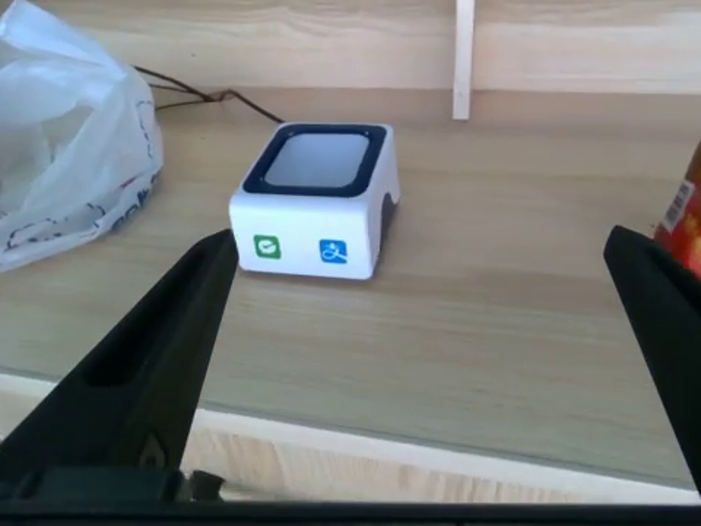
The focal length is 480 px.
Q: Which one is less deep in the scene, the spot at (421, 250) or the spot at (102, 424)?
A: It's the spot at (102, 424).
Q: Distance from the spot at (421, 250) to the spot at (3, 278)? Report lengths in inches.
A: Roughly 12.3in in a straight line.
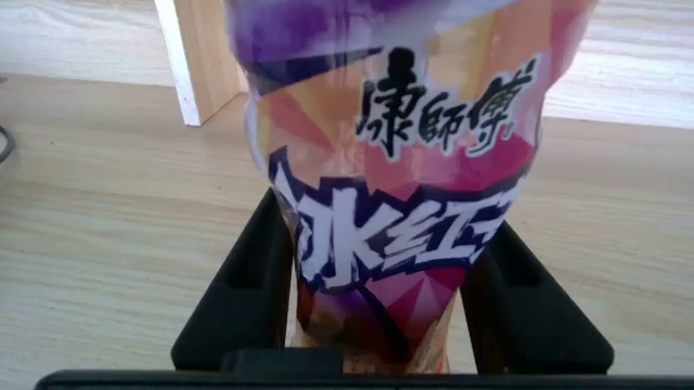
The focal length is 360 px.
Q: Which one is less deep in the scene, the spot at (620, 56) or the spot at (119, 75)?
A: It's the spot at (620, 56).
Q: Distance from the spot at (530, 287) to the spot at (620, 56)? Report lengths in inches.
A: Roughly 14.7in in a straight line.
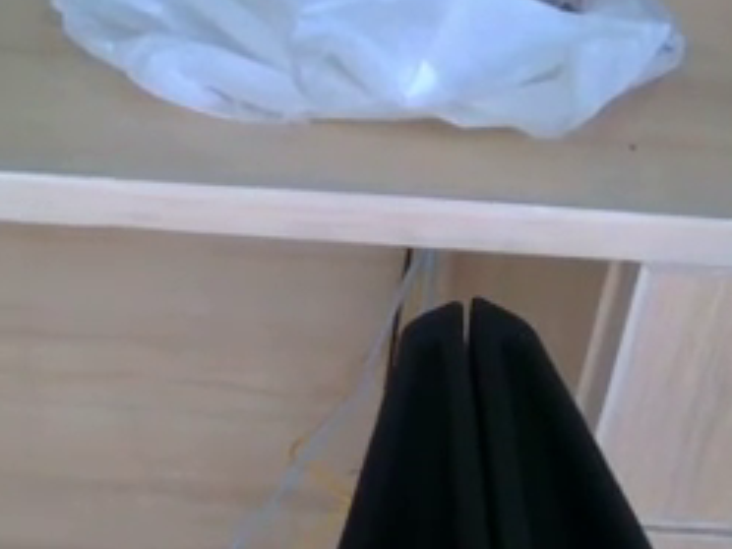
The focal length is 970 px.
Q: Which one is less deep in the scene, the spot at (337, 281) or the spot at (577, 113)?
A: It's the spot at (577, 113).
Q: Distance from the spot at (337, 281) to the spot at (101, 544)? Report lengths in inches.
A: Roughly 18.6in in a straight line.
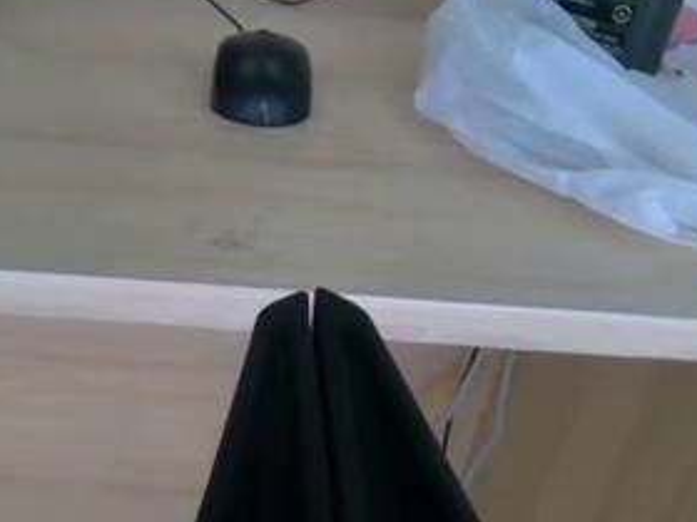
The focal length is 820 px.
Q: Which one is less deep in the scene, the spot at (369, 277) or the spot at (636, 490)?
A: It's the spot at (369, 277).
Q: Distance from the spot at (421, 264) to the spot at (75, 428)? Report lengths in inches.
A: Roughly 28.2in in a straight line.
